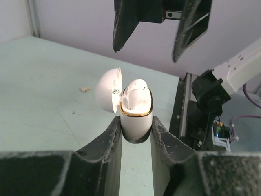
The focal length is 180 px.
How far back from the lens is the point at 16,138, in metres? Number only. 0.383
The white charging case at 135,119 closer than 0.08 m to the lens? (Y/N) N.
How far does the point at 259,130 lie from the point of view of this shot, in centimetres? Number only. 50.8
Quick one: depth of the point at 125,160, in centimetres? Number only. 37.3
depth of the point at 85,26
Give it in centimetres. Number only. 75.9
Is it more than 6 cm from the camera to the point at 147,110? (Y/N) Y.
